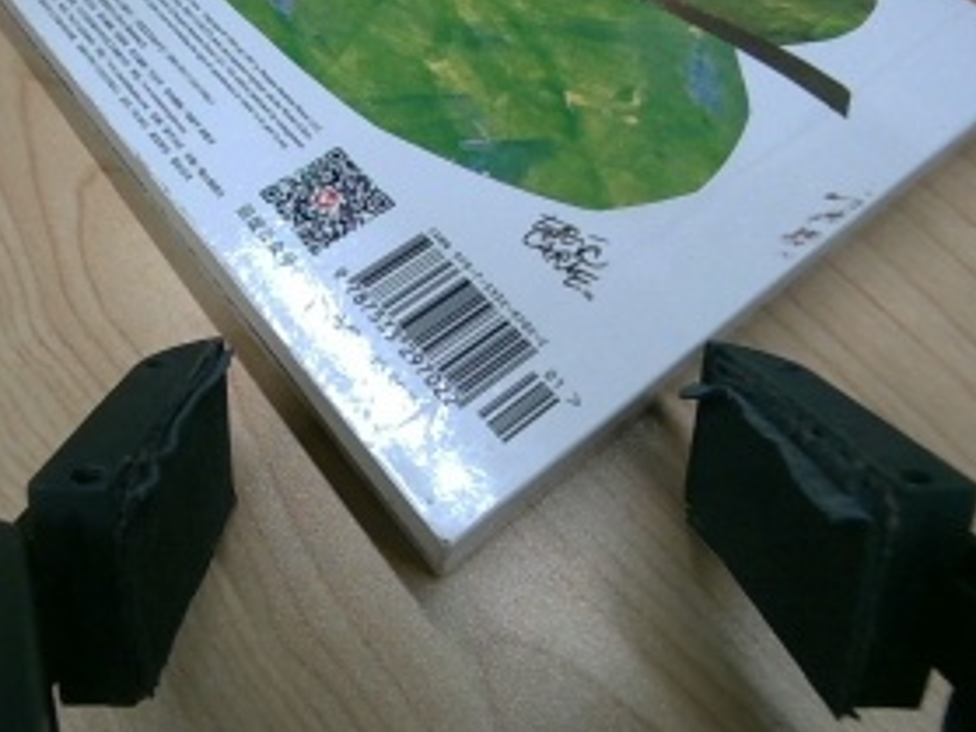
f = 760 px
> Is the breadth of the barcode at column 421, row 299 smaller than 0.025 m? Return a boolean.
True
